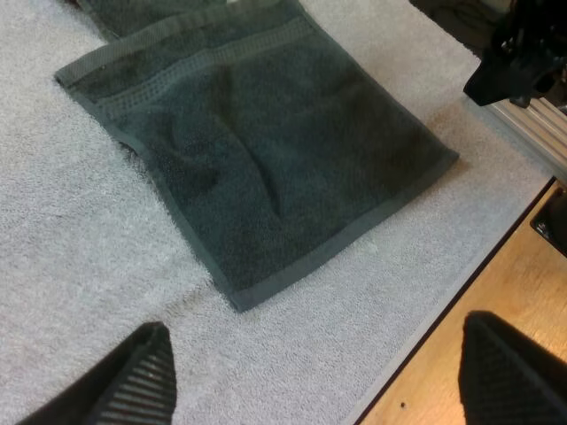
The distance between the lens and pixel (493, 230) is 20.1 inches.
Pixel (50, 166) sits 16.0 inches from the camera.
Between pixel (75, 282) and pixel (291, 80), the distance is 11.2 inches.
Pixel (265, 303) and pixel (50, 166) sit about 7.5 inches from each other.
